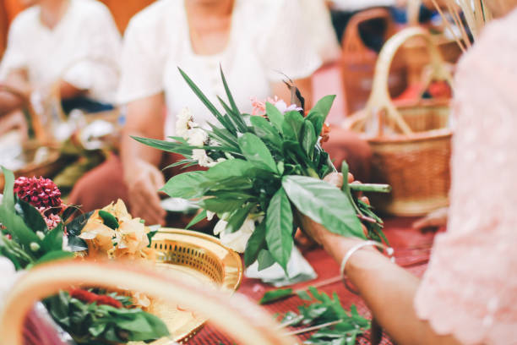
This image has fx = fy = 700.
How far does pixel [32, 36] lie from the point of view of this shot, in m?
2.26 m
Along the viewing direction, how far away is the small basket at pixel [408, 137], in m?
1.61 m
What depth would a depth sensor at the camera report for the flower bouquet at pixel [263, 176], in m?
0.93 m
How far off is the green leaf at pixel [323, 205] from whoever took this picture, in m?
0.89 m
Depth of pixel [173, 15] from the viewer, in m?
1.58 m
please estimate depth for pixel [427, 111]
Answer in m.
1.87 m
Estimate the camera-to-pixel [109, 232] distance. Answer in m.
1.00 m
